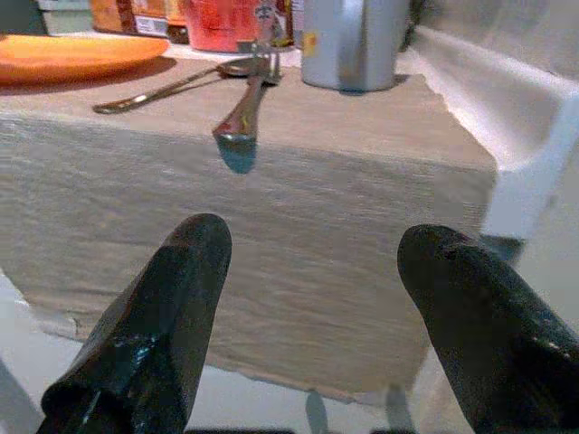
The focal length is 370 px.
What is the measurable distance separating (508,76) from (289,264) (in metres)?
0.161

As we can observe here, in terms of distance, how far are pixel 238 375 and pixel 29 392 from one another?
0.255 meters

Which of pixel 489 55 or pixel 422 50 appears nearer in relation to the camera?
pixel 489 55

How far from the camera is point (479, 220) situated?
0.177 meters

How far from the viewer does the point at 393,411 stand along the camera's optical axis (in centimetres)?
28.3

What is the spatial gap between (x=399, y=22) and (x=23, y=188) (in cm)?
27.8

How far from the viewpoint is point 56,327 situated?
310 millimetres

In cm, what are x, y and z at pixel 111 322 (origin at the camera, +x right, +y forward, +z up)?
(-3.0, 6.2, -1.8)

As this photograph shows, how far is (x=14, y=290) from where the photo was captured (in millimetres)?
289

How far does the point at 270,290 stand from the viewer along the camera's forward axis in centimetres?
23.0

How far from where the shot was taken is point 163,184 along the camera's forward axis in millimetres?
201

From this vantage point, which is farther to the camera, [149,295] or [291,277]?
[291,277]

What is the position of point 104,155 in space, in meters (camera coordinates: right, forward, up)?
(-0.102, 0.199, 0.031)

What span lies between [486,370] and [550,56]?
0.595ft

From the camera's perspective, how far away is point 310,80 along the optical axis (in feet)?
0.967

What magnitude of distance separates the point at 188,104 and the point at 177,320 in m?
0.193

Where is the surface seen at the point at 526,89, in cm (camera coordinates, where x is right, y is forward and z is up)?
(11.4, 18.2, 6.0)

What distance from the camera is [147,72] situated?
313mm

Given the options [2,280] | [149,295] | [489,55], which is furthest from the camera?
[2,280]

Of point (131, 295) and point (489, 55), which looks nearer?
point (131, 295)

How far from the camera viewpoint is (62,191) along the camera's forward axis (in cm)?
21.8

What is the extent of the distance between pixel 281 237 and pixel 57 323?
0.746 ft

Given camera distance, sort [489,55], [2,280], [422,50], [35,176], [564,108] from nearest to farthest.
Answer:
[564,108]
[35,176]
[489,55]
[2,280]
[422,50]
